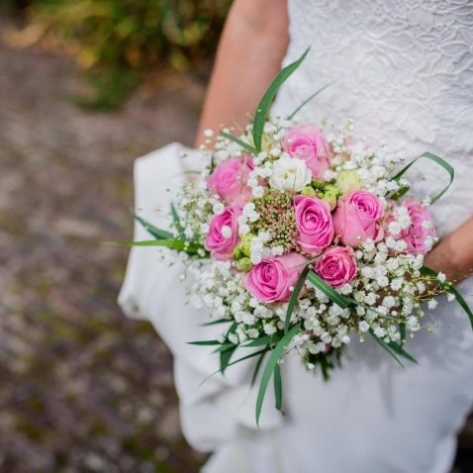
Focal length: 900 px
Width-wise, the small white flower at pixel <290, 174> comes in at 35 mm.
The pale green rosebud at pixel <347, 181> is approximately 23 mm in width.
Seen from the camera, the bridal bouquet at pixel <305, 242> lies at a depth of 778 mm.
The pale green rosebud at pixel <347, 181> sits 812 mm from the camera.
